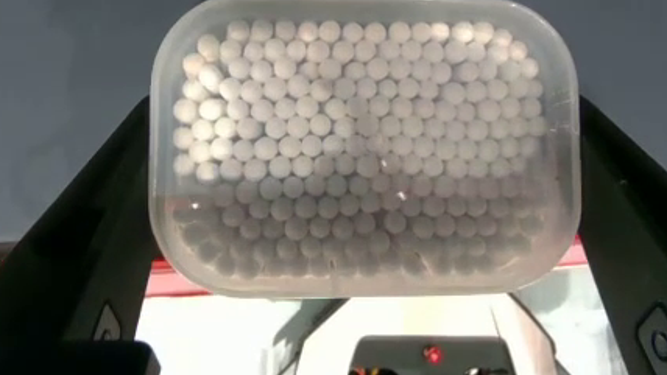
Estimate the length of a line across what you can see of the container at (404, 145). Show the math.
Actual span ≈ 8.9 cm
Opposite edges: (150, 145), (578, 145)
Span in the image = 578 - 150 = 428 px
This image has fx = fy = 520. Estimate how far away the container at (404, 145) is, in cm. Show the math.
Distance = focal length × actual span / span in the image = 520 × 8.9 / 428 = 10.8 cm
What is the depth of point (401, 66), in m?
0.107
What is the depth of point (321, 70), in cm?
10.5
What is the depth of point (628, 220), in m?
0.092
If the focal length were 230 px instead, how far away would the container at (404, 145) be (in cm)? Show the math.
Distance = focal length × actual span / span in the image = 230 × 8.9 / 428 = 4.8 cm
